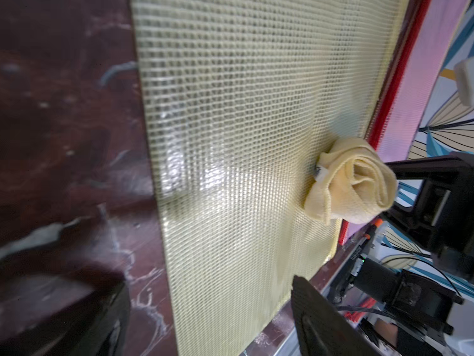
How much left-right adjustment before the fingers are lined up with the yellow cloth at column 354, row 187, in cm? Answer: 11.7 centimeters right
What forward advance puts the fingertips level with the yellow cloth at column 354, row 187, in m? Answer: 0.082 meters
